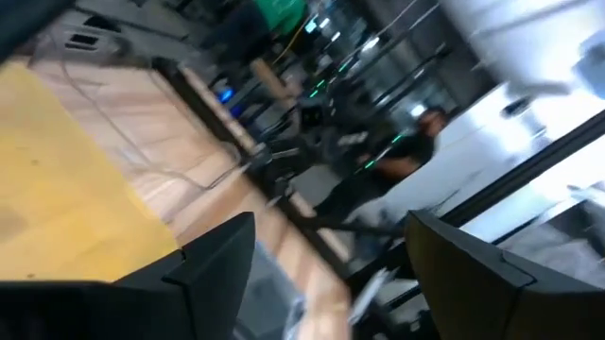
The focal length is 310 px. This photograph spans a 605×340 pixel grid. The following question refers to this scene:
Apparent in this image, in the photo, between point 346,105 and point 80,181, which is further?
point 346,105

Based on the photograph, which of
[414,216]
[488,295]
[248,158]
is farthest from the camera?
[248,158]

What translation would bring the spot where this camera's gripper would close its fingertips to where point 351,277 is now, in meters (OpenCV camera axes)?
(0.112, 0.254, 0.693)

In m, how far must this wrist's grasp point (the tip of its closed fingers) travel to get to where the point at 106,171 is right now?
0.312

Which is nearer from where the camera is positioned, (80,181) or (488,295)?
(488,295)

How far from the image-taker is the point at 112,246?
338mm

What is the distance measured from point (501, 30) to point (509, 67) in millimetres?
379

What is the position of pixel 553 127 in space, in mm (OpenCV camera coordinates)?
(2627, -488, 3197)

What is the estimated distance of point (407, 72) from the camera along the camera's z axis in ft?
10.778

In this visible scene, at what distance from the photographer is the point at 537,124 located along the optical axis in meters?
3.252

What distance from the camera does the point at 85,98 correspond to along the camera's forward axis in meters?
0.452

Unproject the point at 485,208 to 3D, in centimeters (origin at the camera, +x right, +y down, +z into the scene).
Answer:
(40.7, 7.9, 68.5)

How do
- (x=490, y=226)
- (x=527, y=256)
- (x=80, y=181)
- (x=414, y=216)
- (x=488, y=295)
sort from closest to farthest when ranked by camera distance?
(x=488, y=295), (x=414, y=216), (x=80, y=181), (x=527, y=256), (x=490, y=226)

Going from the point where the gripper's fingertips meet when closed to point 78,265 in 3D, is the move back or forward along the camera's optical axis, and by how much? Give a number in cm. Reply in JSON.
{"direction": "forward", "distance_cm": 18.8}

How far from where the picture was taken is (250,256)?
0.100 meters

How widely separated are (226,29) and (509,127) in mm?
3198

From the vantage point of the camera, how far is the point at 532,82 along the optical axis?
10.202 ft

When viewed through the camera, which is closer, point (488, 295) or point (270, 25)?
point (488, 295)

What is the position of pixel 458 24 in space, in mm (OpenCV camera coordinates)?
(1562, -1521, 3090)

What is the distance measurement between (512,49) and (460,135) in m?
0.962

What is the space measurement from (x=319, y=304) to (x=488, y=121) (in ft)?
11.374

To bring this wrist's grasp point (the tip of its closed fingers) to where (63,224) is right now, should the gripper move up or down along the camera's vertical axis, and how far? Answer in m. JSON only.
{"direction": "down", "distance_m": 0.033}

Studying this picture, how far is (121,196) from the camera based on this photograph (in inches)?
13.02

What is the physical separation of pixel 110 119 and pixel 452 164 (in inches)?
143.18

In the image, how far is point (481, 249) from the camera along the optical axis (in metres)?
0.074

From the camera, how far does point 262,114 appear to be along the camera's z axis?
2.556 meters

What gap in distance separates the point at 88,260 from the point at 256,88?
2326 mm
